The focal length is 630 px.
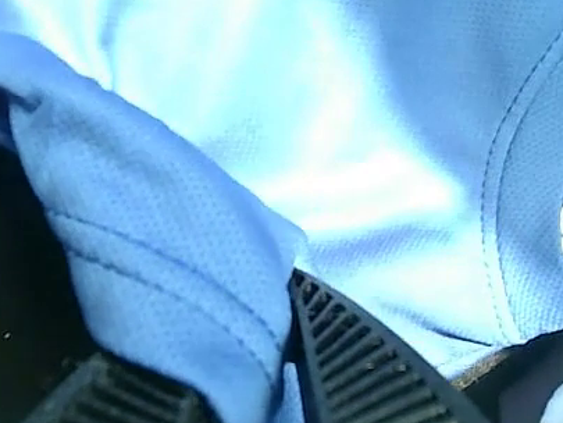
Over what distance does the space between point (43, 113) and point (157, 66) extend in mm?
33

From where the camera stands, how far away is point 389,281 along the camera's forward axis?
0.161 m

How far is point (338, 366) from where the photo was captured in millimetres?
100

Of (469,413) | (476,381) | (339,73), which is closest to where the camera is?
(469,413)

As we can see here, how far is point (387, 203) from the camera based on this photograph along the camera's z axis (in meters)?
0.159

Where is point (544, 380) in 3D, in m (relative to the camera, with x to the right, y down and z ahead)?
(0.077, 0.049, 0.188)

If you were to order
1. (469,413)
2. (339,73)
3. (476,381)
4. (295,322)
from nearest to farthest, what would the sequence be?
(469,413) → (295,322) → (339,73) → (476,381)

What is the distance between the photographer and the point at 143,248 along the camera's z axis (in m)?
0.107

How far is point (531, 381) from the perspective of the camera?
193mm

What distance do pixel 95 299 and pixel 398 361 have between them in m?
0.049

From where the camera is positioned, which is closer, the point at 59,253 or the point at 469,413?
the point at 469,413

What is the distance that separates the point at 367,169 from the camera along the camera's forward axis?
0.157 m

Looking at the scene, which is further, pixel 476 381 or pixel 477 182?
pixel 476 381

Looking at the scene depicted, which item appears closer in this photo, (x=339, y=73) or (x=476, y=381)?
(x=339, y=73)

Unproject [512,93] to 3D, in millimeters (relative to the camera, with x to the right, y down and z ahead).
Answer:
(58, -30, 159)

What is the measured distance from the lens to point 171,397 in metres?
0.095

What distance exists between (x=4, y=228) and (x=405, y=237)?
10.0cm

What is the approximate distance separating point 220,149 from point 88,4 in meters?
0.042

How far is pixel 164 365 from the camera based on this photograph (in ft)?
0.320

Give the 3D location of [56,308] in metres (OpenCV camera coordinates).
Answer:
(-0.059, 0.025, 0.168)

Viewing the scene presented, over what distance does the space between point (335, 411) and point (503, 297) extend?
3.63 inches

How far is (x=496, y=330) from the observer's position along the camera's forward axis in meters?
0.170
